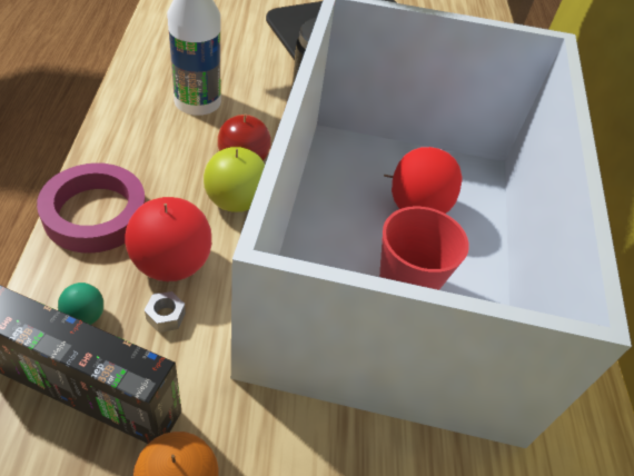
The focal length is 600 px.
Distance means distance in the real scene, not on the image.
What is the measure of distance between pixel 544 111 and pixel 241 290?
15.84 inches

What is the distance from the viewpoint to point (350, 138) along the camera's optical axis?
75.4cm

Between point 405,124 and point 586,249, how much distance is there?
0.331 metres

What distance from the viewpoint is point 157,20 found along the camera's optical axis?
2.911 ft

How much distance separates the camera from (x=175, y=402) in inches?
18.38

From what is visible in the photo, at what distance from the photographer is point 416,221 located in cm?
58.7

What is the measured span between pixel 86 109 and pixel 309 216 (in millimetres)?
1503

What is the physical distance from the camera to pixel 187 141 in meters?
0.720

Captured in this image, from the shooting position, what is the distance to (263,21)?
0.916 meters

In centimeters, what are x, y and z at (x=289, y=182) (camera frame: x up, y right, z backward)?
(5.2, -2.6, -56.6)

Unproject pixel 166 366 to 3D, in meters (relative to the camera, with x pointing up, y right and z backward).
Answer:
(-0.094, -0.110, -0.428)

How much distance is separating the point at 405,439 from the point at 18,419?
1.061ft

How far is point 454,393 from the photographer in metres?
0.470

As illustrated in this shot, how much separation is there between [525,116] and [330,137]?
0.226 m

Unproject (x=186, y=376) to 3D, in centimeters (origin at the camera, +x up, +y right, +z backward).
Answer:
(-12.3, -11.6, -51.9)

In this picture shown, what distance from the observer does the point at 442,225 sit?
0.581 metres

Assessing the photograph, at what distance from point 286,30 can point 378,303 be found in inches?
23.77

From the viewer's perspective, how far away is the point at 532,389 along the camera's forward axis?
44.6 centimetres
